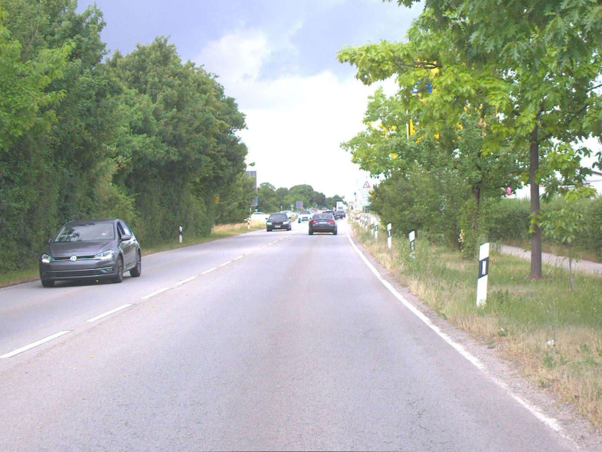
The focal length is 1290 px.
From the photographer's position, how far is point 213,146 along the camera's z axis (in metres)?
66.1

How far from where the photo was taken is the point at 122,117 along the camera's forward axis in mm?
43250

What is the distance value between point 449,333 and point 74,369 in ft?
17.2

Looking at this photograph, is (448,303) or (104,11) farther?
(104,11)

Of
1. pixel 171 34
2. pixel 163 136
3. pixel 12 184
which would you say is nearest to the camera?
pixel 12 184

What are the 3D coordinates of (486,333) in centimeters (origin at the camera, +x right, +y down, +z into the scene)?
(213, 123, 1482)

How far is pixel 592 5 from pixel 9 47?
2108 cm

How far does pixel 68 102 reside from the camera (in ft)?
112

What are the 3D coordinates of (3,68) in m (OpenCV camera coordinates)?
(-6.90, -3.63, 29.89)

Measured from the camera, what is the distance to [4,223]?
31.7 m

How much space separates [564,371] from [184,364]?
3697 millimetres

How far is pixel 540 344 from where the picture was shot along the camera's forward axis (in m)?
13.1

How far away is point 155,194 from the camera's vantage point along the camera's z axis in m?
57.5

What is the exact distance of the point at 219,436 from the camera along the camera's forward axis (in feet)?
27.5

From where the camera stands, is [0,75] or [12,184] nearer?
[0,75]

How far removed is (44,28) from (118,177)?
11895mm

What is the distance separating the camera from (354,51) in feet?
80.3

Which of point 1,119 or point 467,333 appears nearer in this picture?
point 467,333

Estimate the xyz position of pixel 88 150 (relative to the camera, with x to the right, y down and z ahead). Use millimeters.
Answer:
(-7136, -2516, 43210)

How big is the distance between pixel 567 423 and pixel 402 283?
54.9 feet

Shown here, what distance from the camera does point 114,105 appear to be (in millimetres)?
39840

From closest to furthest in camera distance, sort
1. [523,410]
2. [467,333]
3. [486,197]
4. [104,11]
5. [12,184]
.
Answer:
1. [523,410]
2. [467,333]
3. [12,184]
4. [486,197]
5. [104,11]

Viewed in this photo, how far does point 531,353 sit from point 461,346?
1326mm
